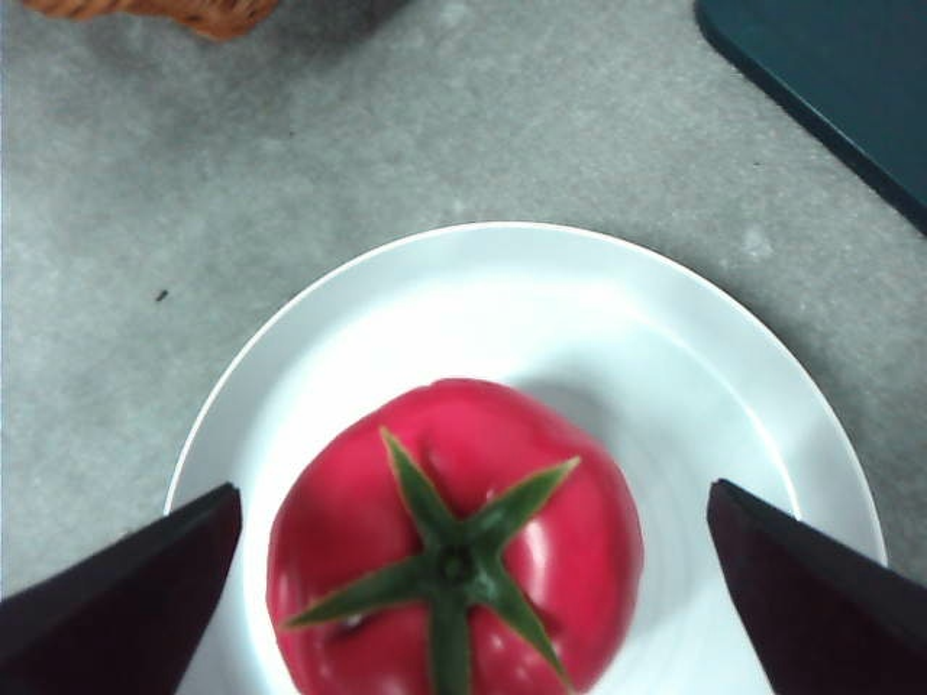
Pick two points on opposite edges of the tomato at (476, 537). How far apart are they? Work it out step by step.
Physical span ≈ 7.5 cm
Endpoints: (271, 537), (640, 537)
Span in pixels = 640 - 271 = 369 px
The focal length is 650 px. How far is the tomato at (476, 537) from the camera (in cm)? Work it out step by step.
Distance from the camera = focal length · physical span / span in pixels = 650 · 7.5 / 369 = 13.2 cm
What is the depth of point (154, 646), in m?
0.096
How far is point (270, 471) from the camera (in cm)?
19.7
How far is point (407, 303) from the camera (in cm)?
19.6
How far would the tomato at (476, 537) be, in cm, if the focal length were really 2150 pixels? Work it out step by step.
Distance from the camera = focal length · physical span / span in pixels = 2150 · 7.5 / 369 = 43.7 cm
